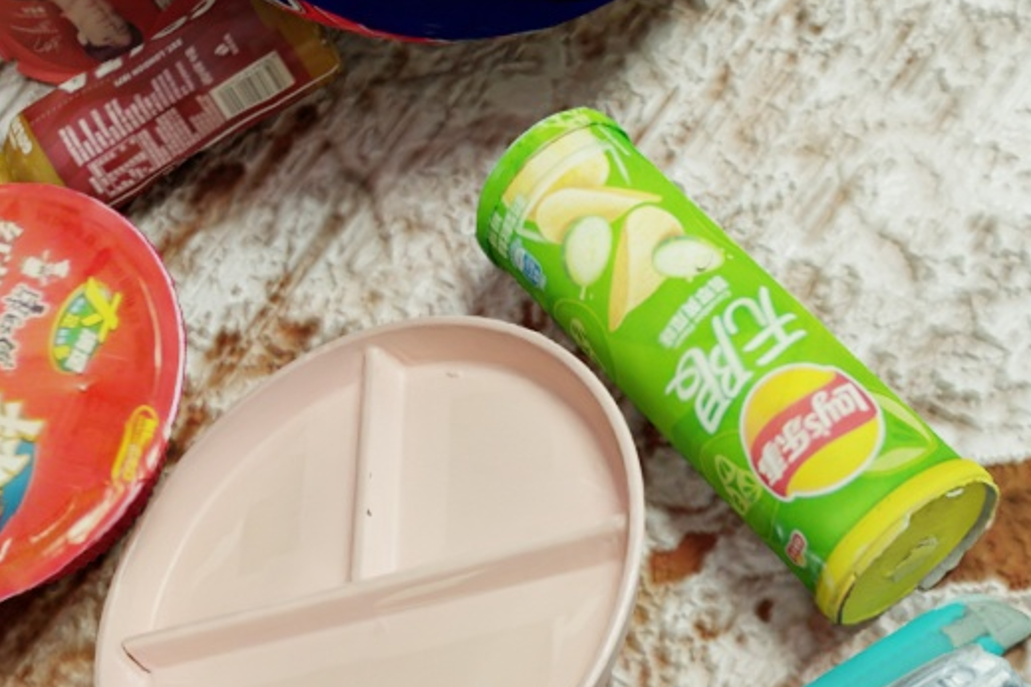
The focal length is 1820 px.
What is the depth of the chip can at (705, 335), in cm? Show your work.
Edge pixels: (510, 144), (942, 575)
Actual span across the view ≈ 22.2 cm
Apparent span = √((942 − 510)² + (575 − 144)²) = 610 px
Depth = focal length × actual span ÷ apparent span = 1820 × 22.2 ÷ 610 = 66.2 cm
